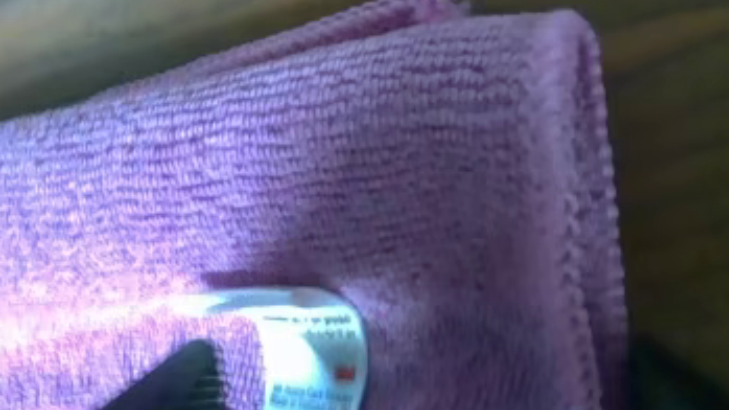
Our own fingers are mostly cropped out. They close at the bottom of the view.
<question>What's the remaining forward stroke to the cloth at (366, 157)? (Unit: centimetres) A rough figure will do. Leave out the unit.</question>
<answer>1</answer>
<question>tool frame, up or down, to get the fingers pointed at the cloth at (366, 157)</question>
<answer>up</answer>
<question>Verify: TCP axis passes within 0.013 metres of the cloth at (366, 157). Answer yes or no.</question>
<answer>no</answer>
